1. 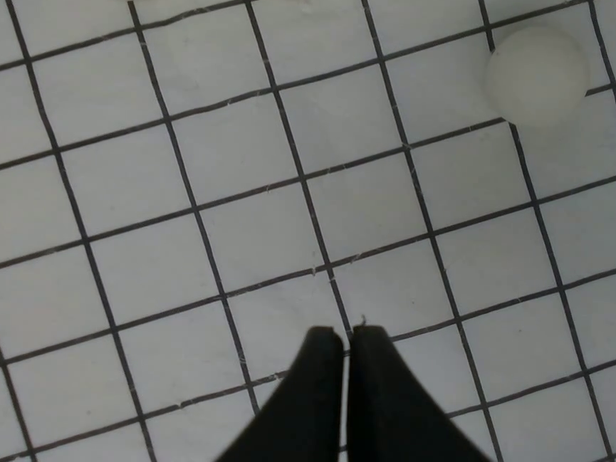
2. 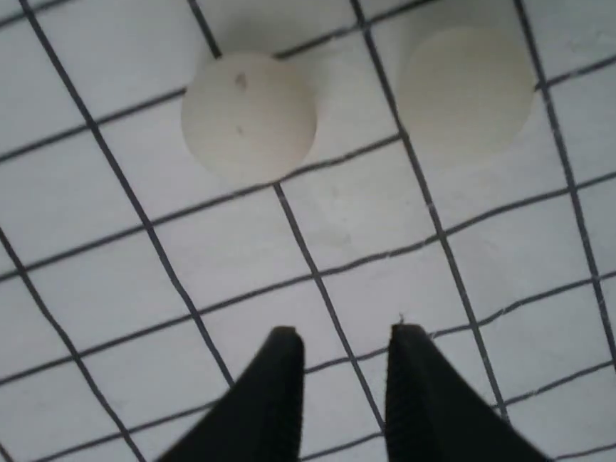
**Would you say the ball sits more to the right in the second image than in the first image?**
no

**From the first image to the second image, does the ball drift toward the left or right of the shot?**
left

